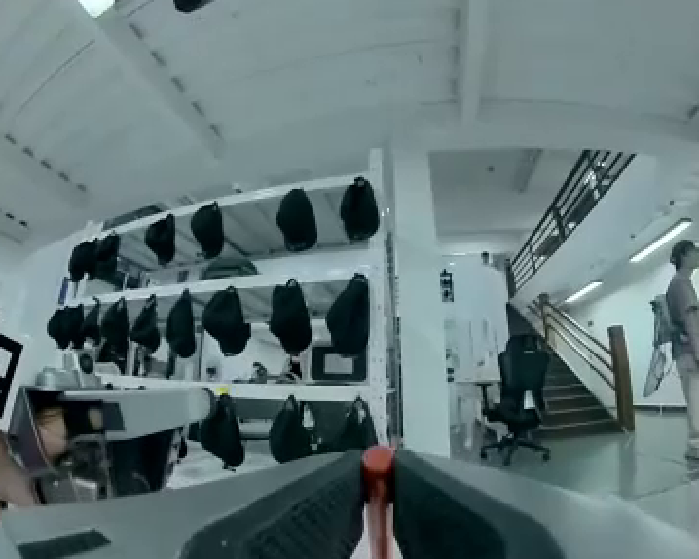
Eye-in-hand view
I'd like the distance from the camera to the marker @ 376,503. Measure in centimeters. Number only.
9.2
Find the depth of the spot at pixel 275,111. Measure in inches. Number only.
82.8
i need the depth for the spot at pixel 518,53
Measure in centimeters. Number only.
147.7
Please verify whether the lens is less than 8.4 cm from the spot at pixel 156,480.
no
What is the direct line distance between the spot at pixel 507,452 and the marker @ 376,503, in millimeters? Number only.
2978
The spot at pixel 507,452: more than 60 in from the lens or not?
yes
